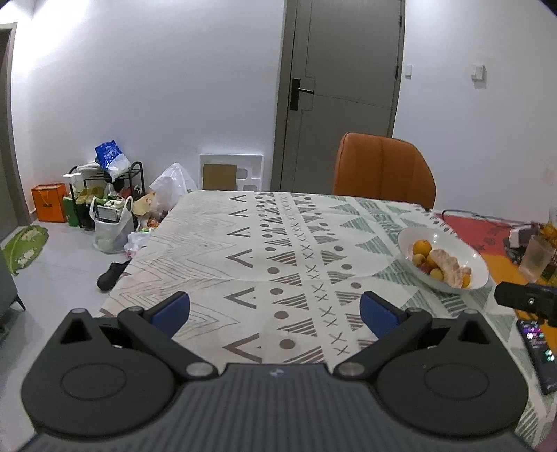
closer one? the spot at (329,251) / the spot at (391,212)
Reply in plain English. The spot at (329,251) is nearer the lens.
closer one? the spot at (112,256) / the patterned tablecloth at (265,250)
Reply in plain English. The patterned tablecloth at (265,250) is nearer the lens.
closer one? the spot at (400,183) / the spot at (91,126)
Reply in plain English. The spot at (400,183) is nearer the lens.
closer one? the spot at (326,291) / the spot at (194,117)
Reply in plain English. The spot at (326,291) is nearer the lens.
If you measured straight from the spot at (194,117) to the patterned tablecloth at (265,250) with a ruler, what would you get? Reply in plain English. Approximately 158.1 cm.
